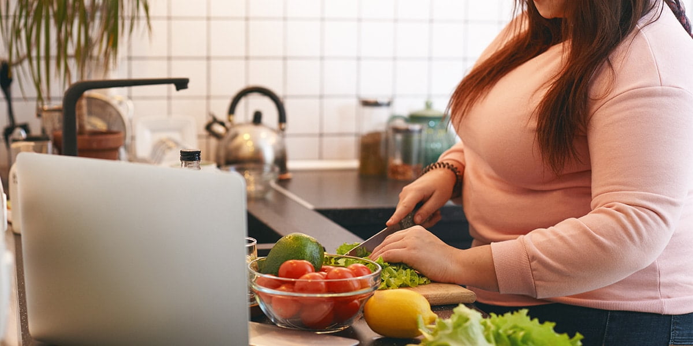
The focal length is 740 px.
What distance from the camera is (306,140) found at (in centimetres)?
259

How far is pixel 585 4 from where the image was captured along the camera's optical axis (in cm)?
102

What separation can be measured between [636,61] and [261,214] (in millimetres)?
1056

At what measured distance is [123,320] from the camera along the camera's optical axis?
2.44ft

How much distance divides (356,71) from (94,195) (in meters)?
1.91

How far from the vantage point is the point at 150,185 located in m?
0.69

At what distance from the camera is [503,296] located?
1.13 metres

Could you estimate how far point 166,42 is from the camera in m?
2.43

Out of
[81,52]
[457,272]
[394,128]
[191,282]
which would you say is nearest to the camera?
[191,282]

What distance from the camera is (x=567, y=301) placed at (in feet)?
3.52

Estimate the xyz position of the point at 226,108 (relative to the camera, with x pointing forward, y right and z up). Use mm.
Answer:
(2516, -408, 221)

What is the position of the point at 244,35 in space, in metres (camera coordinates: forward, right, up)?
(2.48, -0.34, 0.46)

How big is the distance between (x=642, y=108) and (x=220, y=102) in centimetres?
177

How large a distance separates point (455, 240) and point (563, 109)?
1106 mm

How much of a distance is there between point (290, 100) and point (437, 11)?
2.00ft

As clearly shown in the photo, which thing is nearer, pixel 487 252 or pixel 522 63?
pixel 487 252

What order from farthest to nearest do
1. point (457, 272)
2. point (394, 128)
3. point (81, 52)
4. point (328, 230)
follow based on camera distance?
point (394, 128) → point (81, 52) → point (328, 230) → point (457, 272)

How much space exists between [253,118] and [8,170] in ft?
2.42

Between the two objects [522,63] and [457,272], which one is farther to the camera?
[522,63]

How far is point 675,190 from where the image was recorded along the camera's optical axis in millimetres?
925

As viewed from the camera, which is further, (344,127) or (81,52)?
(344,127)

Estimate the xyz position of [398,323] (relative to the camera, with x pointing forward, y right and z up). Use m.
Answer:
(0.80, 0.06, -0.16)

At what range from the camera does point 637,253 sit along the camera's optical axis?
3.10 ft
